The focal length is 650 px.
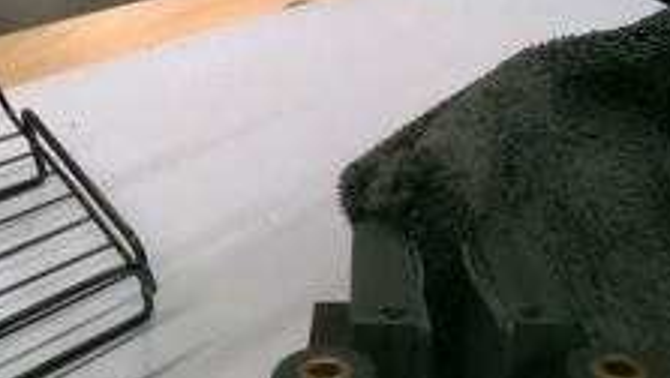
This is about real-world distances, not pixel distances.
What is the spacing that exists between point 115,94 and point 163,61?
1.76 inches

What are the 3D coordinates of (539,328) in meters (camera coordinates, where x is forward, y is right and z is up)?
(0.070, 0.023, -0.015)

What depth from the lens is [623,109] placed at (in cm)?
16.8

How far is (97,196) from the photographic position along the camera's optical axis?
0.880 ft

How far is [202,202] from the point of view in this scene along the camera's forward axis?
33.4 cm

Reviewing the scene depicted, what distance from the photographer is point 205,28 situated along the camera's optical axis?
0.496 m

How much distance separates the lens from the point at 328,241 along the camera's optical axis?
1.049 feet

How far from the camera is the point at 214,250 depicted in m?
0.310

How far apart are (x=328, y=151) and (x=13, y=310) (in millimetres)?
179

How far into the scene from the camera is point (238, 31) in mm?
464

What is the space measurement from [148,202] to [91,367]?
9.6 cm

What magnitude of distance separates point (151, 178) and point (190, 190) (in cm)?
2.2

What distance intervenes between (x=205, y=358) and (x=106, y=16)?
0.325m

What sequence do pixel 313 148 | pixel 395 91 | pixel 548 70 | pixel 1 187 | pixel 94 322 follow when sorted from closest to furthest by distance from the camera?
pixel 548 70
pixel 94 322
pixel 1 187
pixel 313 148
pixel 395 91

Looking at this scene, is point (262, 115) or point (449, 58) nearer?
point (262, 115)

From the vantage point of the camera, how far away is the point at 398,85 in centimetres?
42.9

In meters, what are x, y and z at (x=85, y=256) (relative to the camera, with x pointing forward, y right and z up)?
(0.303, -0.114, -0.031)

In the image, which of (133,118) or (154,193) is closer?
(154,193)

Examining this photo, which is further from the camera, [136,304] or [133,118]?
[133,118]

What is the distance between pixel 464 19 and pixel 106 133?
28.4cm

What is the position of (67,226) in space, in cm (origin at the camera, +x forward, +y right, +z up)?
(31.5, -12.6, -1.8)

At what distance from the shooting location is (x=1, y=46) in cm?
45.8

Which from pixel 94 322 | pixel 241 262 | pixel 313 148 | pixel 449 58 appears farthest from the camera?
pixel 449 58
